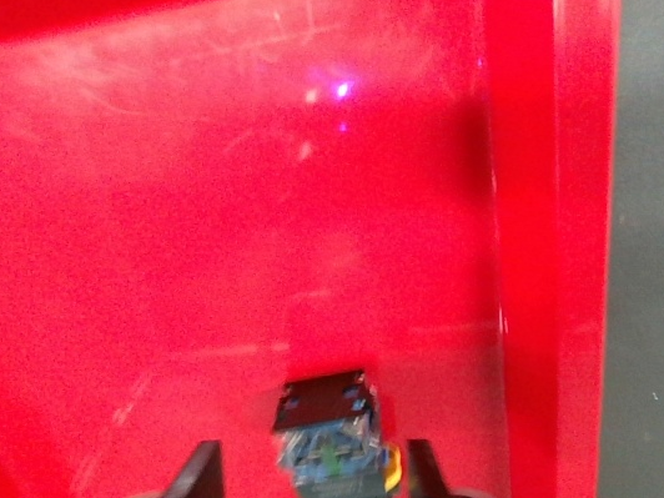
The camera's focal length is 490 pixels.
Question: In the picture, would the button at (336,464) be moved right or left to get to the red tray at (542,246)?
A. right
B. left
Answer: A.

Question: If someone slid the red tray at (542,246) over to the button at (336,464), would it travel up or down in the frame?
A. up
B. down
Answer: B.

